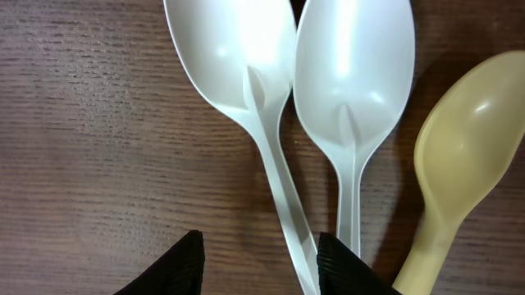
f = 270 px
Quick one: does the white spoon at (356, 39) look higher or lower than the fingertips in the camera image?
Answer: Higher.
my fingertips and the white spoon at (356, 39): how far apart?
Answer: Roughly 0.075 meters.
